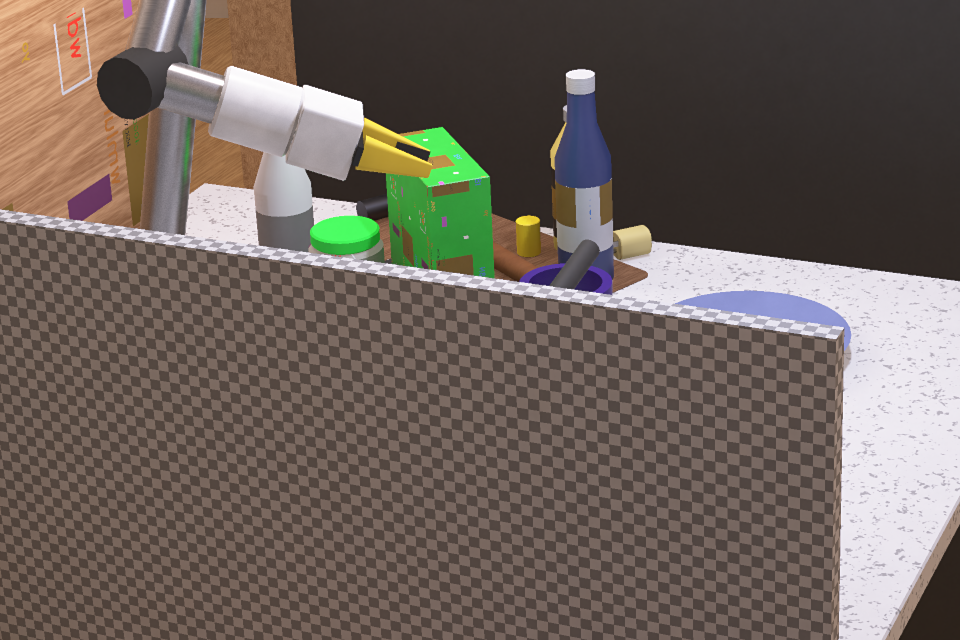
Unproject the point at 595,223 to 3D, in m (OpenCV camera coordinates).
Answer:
(0.122, -0.102, 2.655)

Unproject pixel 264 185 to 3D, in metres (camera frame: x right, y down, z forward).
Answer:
(-0.223, -0.139, 2.597)

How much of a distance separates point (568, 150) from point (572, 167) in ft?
0.060

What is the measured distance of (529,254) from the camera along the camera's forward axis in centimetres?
276.3

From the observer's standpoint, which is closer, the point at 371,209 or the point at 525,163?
the point at 371,209

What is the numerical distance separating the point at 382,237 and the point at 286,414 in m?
0.901

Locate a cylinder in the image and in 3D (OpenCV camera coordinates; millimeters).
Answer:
(528, 236), at (53, -92, 2754)

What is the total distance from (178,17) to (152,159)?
7.92 inches

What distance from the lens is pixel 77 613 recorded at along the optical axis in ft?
6.994

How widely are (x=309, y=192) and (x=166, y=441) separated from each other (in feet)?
2.126

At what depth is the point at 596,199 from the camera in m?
2.644

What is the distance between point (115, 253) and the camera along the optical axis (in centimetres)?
195.6

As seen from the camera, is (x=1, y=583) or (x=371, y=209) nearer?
(x=1, y=583)

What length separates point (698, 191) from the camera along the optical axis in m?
3.047

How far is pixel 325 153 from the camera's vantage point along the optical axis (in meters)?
2.281

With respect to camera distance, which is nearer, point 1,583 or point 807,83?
point 1,583

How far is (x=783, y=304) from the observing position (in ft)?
8.479

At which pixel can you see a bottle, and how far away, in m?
(583, 176), 2.630 m

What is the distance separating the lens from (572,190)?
8.660 ft
